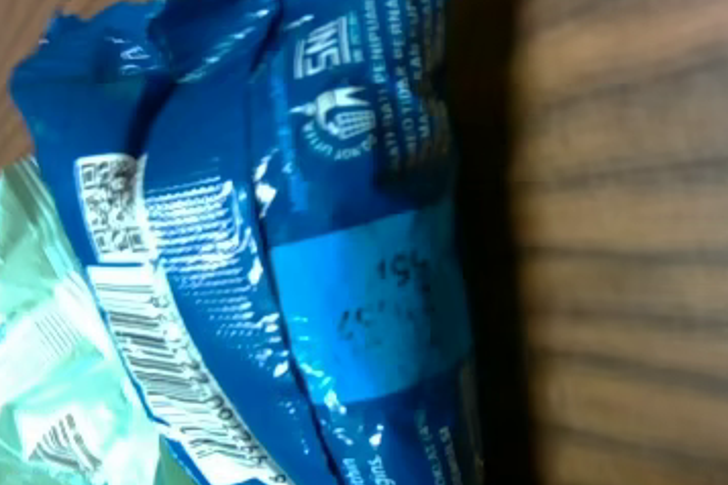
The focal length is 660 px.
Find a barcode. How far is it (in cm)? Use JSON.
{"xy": [186, 402], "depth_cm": 8.9}
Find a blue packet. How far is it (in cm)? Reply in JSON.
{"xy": [241, 129], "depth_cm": 7.1}
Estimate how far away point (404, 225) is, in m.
0.071
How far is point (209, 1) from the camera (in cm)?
7.9
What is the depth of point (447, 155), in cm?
7.4
